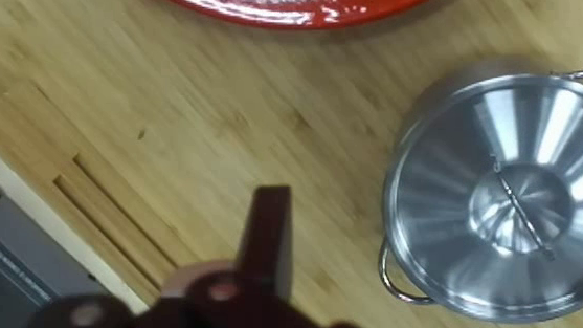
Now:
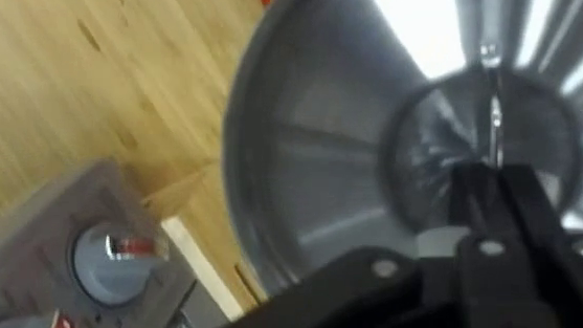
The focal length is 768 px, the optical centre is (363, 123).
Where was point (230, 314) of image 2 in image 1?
[51, 231]
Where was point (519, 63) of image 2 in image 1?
out of view
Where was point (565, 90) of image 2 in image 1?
out of view
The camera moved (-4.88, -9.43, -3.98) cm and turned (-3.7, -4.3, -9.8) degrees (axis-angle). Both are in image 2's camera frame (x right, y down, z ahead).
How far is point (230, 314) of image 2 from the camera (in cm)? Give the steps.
In image 1: (51, 231)
Lens distortion: small
With the camera's turn undone = (51, 231) rotated by (3.7, 4.3, 9.8) degrees = (108, 131)
Shift in y = 131 - 314 = -183 px
Pixels from centre = 131 - 123 = 8 px
Depth = (focal length · move down - pixels from centre · move ahead) / shift = (768 · (-9.43) - 8 · (-3.98)) / (-183) = (-7242.24 - (-31.84)) / (-183) = -7210.4 / (-183) = 39.4 cm
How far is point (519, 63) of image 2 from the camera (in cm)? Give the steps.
In image 1: out of view, so can't triangulate
Depth ≈ 18.0 cm
